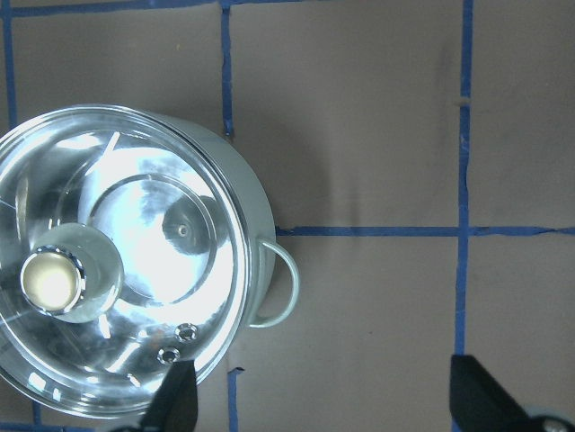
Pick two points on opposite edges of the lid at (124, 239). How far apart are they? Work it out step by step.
Actual span ~ 24.1 cm
Edge pixels: (124, 108), (124, 413)
Span in pixels = 413 - 108 = 305 px
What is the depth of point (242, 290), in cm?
31.9
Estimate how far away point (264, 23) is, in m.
0.426
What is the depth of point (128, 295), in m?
0.428
